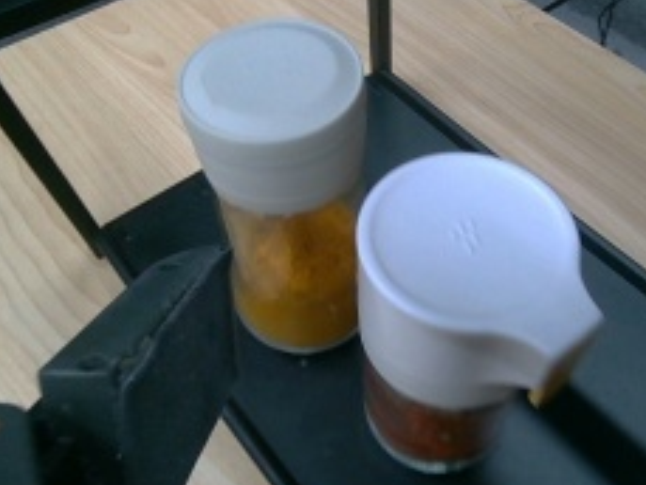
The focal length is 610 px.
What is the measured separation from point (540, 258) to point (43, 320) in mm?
261

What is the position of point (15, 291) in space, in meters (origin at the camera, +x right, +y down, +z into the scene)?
(-0.156, 0.025, 0.336)

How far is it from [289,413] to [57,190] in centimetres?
14.8

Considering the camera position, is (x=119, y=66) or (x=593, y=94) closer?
(x=593, y=94)

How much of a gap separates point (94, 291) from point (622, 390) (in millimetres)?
263

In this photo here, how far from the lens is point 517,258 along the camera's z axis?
15.4 centimetres

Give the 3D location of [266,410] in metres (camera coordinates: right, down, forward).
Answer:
(-0.023, 0.073, 0.271)

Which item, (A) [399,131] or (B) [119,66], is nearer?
(A) [399,131]

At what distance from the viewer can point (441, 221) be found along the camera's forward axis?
16.3cm

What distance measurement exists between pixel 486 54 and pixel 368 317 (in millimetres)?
306

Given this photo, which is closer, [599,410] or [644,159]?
[599,410]

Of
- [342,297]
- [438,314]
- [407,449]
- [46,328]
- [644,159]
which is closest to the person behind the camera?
[438,314]

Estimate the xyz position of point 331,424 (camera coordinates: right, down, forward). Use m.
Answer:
(0.004, 0.078, 0.265)

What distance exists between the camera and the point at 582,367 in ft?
0.877

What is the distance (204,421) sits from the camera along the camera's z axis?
0.090m

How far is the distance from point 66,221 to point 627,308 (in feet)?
0.994

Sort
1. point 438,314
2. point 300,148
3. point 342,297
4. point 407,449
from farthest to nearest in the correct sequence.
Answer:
1. point 342,297
2. point 407,449
3. point 300,148
4. point 438,314

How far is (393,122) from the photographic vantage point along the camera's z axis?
36.7cm

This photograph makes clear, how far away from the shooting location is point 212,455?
0.906 feet

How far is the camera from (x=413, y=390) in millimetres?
178

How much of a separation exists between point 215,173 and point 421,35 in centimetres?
29.0

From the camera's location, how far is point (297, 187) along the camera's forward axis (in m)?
0.191

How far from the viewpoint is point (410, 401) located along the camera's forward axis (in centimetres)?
18.8
